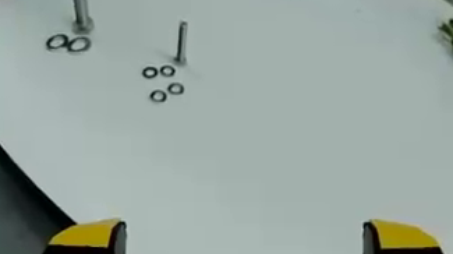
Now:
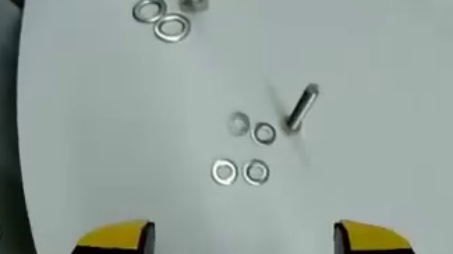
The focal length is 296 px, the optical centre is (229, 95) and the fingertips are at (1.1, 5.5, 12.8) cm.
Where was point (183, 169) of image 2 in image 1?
[129, 108]
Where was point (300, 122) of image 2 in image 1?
[184, 56]
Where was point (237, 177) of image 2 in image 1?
[166, 97]
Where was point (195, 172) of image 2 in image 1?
[140, 105]
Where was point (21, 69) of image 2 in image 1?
out of view
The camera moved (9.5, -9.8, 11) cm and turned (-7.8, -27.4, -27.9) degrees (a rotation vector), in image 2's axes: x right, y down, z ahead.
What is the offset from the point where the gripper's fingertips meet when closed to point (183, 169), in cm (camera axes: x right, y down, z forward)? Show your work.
In image 1: (129, 108)
Lens distortion: small
Without the rotation = (129, 108) rotated by (7.8, 27.4, 27.9) degrees = (284, 56)
Disparity in y = 56 − 169 = -113 px
Pixels from centre = 56 − 95 = -39 px
Depth = (focal length × move down − pixels from centre × move ahead) / disparity = (296 × (-9.8) − (-39) × 11) / (-113) = (-2900.8 − (-429)) / (-113) = -2471.8 / (-113) = 21.9 cm
Right of the camera ≈ -3.5 cm
Down from the camera ≈ 5.7 cm
Offset = (right, down, depth) − fingertips = (-3.5, 5.7, 21.9) − (1.1, 5.5, 12.8) = (-4.6, 0.2, 9.1) cm
Between the fingers? no
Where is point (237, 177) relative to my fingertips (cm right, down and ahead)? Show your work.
In image 1: (166, 97)
Lens distortion: small
Without the rotation = (166, 97) rotated by (7.8, 27.4, 27.9) degrees = (322, 61)
Disparity in y = 61 − 177 = -116 px
Pixels from centre = 61 − 95 = -34 px
Depth = (focal length × move down − pixels from centre × move ahead) / disparity = (296 × (-9.8) − (-34) × 11) / (-116) = (-2900.8 − (-374)) / (-116) = -2526.8 / (-116) = 21.8 cm
Right of the camera ≈ 0.6 cm
Down from the camera ≈ 6.3 cm
Offset = (right, down, depth) − fingertips = (0.6, 6.3, 21.8) − (1.1, 5.5, 12.8) = (-0.5, 0.8, 9.0) cm
Between the fingers? no
